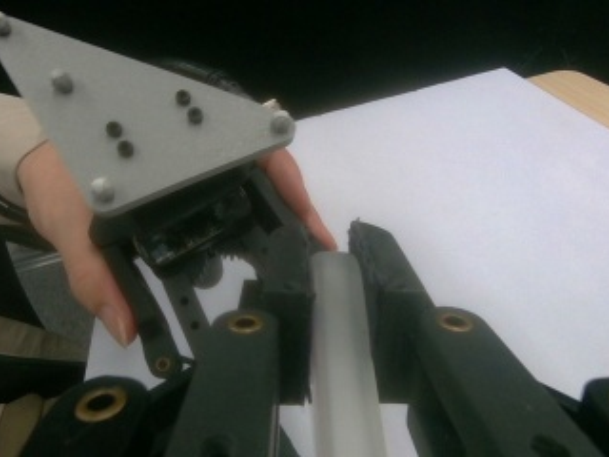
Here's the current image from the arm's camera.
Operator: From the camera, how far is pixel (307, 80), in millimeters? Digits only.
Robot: 917
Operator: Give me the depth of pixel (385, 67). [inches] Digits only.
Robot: 39.9
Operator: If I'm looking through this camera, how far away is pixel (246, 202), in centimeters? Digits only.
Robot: 17.3
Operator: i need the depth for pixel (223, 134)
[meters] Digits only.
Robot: 0.132
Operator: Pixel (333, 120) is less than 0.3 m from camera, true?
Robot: no
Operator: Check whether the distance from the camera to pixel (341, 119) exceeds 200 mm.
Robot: yes
